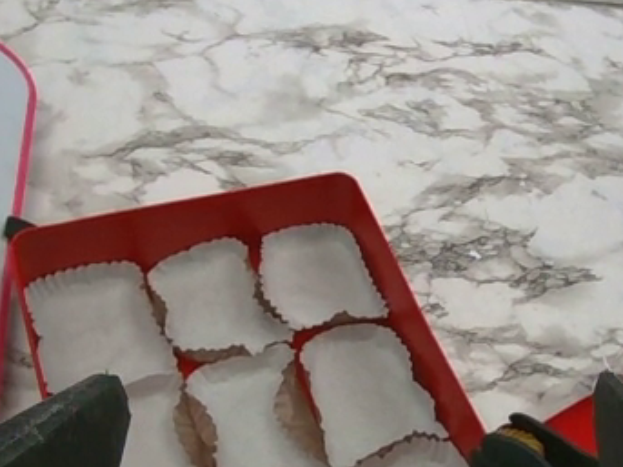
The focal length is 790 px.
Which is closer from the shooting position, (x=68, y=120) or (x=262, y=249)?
(x=262, y=249)

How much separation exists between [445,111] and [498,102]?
52 mm

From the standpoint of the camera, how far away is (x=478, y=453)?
338 millimetres

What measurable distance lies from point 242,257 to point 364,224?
0.077 metres

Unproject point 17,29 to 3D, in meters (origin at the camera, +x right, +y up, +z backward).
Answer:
(-0.218, 0.151, -0.628)

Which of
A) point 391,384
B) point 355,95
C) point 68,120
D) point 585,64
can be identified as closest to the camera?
point 391,384

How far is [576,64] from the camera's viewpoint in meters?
0.694

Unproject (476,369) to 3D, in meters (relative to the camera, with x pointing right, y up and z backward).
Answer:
(0.104, -0.085, -0.480)

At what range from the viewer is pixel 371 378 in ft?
1.472

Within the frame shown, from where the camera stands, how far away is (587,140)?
2.070 feet

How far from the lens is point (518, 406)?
1.530ft

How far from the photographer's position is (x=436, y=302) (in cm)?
50.9

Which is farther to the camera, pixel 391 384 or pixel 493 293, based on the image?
pixel 493 293

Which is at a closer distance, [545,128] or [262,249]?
[262,249]

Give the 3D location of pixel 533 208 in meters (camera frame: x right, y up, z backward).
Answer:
(0.166, 0.019, -0.574)

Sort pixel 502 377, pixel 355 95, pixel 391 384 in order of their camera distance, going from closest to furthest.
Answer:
pixel 391 384 < pixel 502 377 < pixel 355 95

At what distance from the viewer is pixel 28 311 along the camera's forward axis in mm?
414

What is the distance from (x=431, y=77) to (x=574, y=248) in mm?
195

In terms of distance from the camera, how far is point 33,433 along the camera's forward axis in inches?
4.48

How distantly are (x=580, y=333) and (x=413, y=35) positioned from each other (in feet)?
1.028

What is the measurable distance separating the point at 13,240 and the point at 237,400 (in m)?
0.144

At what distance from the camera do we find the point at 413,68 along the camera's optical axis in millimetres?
661

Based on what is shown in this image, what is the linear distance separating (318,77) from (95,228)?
10.06 inches
